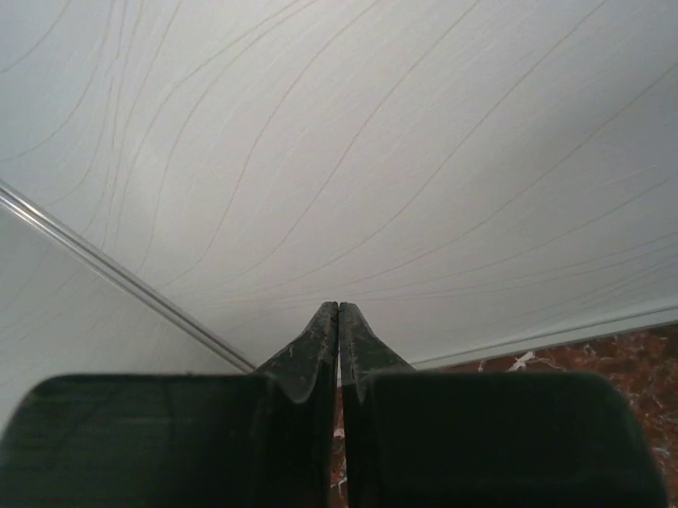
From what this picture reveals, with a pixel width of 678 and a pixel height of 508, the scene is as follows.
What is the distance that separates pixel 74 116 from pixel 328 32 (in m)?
0.43

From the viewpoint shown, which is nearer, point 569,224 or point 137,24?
point 137,24

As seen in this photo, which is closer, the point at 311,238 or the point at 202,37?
the point at 202,37

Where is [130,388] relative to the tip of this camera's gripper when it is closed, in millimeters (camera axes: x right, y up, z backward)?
(-11, 7, 116)

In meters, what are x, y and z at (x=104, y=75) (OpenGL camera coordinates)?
(-0.325, 0.249, -0.563)

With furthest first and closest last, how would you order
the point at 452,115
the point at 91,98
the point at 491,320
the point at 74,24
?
the point at 491,320, the point at 91,98, the point at 74,24, the point at 452,115

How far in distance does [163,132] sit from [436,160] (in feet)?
1.31

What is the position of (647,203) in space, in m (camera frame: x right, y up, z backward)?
(0.375, 0.066, -0.503)

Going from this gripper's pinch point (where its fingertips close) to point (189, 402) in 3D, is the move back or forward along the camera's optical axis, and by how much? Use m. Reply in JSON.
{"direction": "back", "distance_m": 0.117}

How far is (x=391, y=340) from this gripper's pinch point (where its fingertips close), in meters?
0.75

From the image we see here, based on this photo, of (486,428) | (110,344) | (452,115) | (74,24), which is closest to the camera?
(486,428)

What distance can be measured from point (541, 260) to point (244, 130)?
469 mm

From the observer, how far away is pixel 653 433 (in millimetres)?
532

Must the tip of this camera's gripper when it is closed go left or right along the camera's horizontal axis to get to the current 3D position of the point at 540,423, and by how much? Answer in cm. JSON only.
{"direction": "right", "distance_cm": 2.1}

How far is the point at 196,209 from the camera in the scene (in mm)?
719

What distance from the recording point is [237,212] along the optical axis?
70.1cm

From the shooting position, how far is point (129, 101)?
1.915ft

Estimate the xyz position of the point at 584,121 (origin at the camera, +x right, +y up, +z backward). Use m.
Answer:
(0.267, 0.150, -0.452)

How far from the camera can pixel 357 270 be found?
73.4 cm

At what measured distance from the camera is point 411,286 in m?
0.73

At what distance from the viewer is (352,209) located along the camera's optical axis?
631 mm

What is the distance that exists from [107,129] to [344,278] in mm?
454

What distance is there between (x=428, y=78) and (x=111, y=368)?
0.85 m

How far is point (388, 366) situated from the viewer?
8.5 cm

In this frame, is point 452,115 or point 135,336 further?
point 135,336

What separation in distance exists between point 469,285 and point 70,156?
70.9 cm

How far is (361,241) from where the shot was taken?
2.227ft
